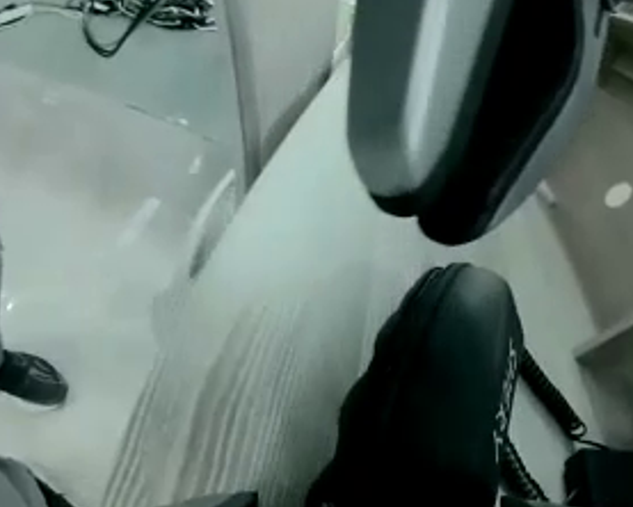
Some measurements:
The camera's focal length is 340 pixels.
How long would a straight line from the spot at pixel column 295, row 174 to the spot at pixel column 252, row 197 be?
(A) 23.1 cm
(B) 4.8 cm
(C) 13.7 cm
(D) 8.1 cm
B
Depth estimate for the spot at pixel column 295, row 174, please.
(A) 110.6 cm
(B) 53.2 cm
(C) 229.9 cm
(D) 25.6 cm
D
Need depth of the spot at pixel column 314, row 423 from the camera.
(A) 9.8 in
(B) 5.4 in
B
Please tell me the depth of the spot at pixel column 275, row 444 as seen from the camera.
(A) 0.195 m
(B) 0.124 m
B
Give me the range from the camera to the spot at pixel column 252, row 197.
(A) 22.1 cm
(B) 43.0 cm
A
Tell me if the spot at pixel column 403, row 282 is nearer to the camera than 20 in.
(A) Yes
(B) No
A
